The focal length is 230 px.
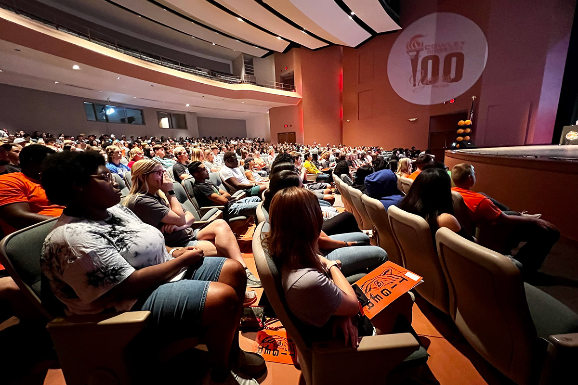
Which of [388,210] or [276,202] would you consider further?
[388,210]

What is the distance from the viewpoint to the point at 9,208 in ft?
4.91

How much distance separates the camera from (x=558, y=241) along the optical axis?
8.21ft

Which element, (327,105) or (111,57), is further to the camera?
(327,105)

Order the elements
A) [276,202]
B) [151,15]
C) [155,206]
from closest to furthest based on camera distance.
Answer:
1. [276,202]
2. [155,206]
3. [151,15]

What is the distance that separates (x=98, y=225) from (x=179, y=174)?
8.03ft

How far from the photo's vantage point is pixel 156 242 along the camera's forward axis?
116cm

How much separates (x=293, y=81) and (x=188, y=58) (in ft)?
24.4

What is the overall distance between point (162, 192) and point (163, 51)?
57.1 ft

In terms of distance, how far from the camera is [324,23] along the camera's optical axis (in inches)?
479

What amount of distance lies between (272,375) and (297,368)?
0.14 meters

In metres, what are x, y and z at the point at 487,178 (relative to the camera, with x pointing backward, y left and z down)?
(-3.62, -3.07, -0.22)

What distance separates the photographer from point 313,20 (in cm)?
1188

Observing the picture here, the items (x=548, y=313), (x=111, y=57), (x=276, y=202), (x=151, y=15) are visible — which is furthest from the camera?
(x=151, y=15)

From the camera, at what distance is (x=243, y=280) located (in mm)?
1345

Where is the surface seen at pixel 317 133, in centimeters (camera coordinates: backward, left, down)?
(-1594, -191, -404)

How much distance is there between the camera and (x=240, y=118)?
2030cm

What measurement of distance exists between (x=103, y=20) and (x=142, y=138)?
6.16m

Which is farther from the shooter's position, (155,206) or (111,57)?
(111,57)

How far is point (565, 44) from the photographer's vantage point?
8828 millimetres

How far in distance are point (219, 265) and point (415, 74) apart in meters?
13.9

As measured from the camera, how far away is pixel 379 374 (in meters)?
0.86

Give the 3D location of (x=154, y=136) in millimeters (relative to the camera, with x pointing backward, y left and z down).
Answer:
(-14914, 8528, -3537)
